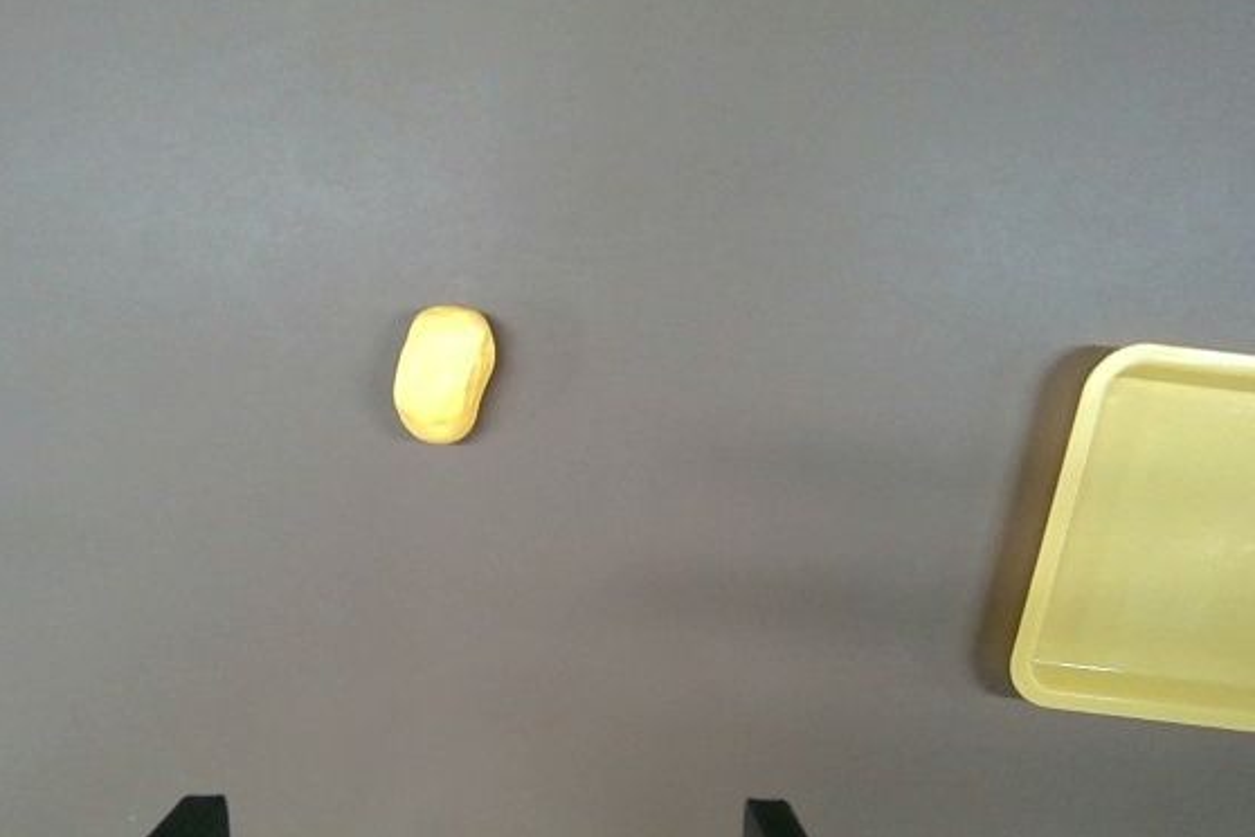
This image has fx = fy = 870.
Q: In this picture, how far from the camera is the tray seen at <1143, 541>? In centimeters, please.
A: roughly 61.6 cm
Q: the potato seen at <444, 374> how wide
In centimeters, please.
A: roughly 6.2 cm
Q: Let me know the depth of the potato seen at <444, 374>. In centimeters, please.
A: roughly 57.4 cm
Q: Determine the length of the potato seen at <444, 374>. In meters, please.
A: roughly 0.096 m
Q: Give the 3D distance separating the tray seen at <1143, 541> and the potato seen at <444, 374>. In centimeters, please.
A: roughly 50.7 cm
